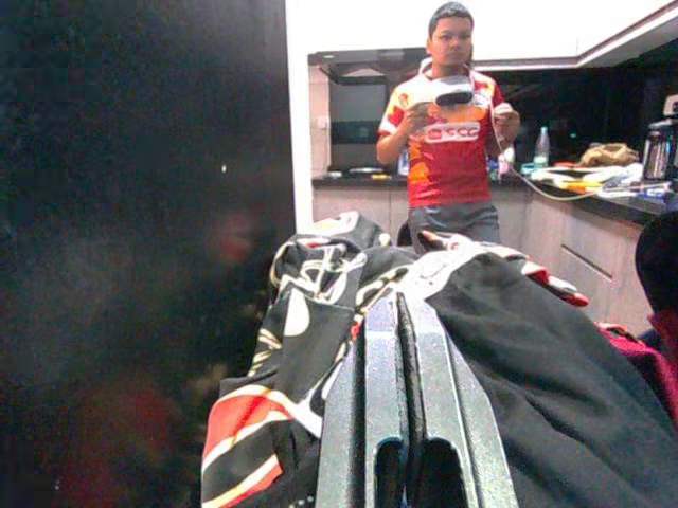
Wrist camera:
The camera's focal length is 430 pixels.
Q1. i need the depth for point (399, 384)
Use centimeters. Return JSON.
A1. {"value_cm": 7.9}

Q2. what depth is point (460, 39) at
Use centimeters. Return JSON.
A2. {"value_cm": 135.3}

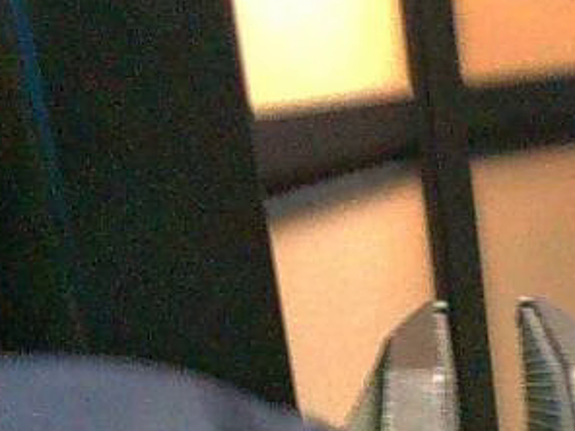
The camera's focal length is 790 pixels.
Q3. i need the depth for point (432, 350)
Use centimeters. Return JSON.
A3. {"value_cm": 9.0}

Q4. what depth is point (350, 33) at
Use centimeters. Return JSON.
A4. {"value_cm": 81.8}

